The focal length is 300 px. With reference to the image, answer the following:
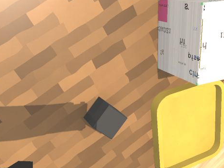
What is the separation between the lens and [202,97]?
388 millimetres

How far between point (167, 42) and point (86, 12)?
3.61 inches

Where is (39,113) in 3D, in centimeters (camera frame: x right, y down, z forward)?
(-7.3, 2.9, 30.1)

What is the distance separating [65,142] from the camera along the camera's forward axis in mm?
324

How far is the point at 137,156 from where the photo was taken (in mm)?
374

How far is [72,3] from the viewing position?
0.28m

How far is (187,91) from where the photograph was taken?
0.36 metres

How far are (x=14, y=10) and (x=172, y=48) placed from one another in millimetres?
159

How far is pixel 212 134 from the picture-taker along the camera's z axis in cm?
41.8

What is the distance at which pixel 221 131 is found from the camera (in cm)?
40.9

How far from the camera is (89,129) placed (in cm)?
33.2

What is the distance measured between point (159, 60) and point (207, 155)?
16.4 cm

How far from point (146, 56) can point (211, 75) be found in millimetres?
77

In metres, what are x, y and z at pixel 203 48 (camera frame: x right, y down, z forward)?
(0.084, -0.032, 0.277)

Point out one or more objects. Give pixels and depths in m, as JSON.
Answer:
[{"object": "tray", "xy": [187, 126], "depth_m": 0.392}, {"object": "cube", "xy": [105, 117], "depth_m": 0.303}, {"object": "box", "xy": [211, 36], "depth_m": 0.277}]
